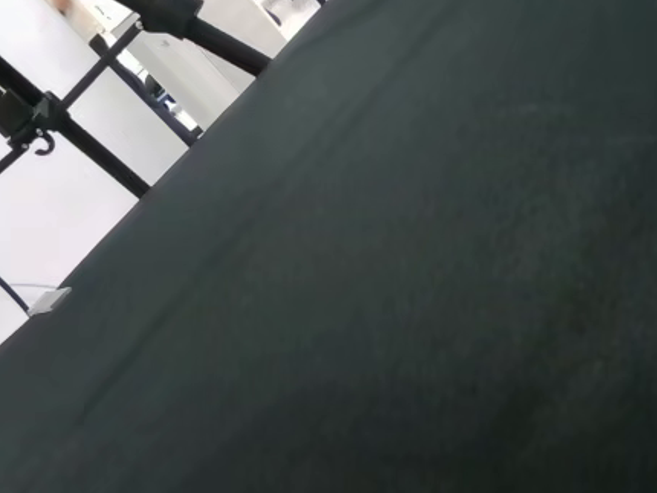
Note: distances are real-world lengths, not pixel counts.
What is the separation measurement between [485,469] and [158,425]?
0.165m

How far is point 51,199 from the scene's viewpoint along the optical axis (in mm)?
2285

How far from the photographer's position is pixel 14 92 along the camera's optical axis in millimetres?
842

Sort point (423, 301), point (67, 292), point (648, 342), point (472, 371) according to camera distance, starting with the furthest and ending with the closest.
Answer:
point (67, 292) > point (423, 301) > point (472, 371) > point (648, 342)

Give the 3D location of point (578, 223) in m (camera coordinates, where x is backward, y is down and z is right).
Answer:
(-0.229, -0.006, 0.062)

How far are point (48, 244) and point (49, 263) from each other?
44 mm

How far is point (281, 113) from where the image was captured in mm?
564

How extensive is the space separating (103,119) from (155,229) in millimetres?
2089

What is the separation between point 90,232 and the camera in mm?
2327

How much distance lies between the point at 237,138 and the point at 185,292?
0.201 metres

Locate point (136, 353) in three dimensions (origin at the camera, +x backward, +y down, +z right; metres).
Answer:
(-0.400, 0.045, -0.081)

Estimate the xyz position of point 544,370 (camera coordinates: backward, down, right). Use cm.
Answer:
(-19.3, 2.6, 4.5)

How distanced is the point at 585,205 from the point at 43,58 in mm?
2271

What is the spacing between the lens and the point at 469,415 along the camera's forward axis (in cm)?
20.0

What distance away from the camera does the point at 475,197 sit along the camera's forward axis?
281 mm

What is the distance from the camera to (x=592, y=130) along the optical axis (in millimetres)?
261

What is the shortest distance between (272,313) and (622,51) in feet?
0.474

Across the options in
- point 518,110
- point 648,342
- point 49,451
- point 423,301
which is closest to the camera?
point 648,342

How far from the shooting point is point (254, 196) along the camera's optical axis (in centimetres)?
46.2

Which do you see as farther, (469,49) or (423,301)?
(469,49)

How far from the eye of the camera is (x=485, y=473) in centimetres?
18.2

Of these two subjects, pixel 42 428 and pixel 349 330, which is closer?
pixel 349 330
